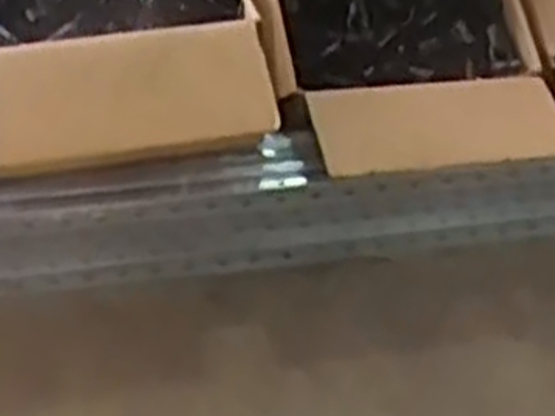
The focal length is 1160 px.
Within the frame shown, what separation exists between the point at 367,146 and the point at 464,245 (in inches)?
8.51

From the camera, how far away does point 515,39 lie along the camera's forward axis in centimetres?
126.0

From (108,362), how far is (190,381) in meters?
0.08

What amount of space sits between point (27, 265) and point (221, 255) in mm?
202

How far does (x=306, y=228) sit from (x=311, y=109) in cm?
15.3

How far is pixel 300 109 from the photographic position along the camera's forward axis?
117.0 centimetres

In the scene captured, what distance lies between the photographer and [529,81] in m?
1.22

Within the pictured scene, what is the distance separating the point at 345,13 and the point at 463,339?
0.38 meters

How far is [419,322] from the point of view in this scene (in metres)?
1.24

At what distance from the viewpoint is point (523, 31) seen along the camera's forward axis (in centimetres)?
125.3

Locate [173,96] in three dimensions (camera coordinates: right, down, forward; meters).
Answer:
(-0.092, -0.100, 1.044)

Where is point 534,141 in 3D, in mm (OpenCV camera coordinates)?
(255, -66, 1139)

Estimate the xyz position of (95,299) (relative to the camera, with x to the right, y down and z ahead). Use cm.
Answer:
(-19.1, 9.5, 124.8)

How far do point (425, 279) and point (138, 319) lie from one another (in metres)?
0.31

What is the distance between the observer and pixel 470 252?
1280 millimetres

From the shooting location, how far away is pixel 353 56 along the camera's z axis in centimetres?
129.2

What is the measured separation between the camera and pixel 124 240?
1.20m

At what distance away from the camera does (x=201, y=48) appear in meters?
1.06
